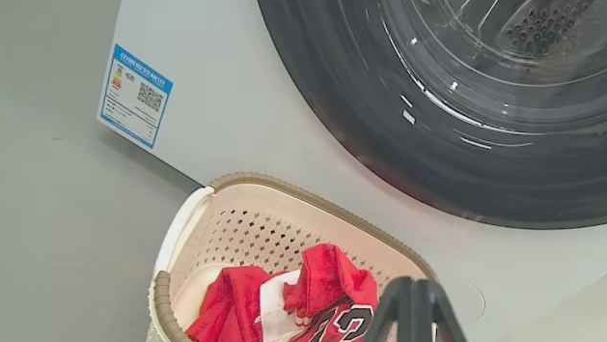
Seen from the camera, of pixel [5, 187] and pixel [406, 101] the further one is pixel [5, 187].
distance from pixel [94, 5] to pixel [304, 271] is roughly 562 millimeters
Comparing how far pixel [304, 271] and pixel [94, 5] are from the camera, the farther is pixel [94, 5].
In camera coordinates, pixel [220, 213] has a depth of 506 millimeters.
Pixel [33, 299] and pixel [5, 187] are 128 millimeters apart.
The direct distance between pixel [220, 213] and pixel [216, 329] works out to 115 millimeters.
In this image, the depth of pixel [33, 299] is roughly 477 millimeters.
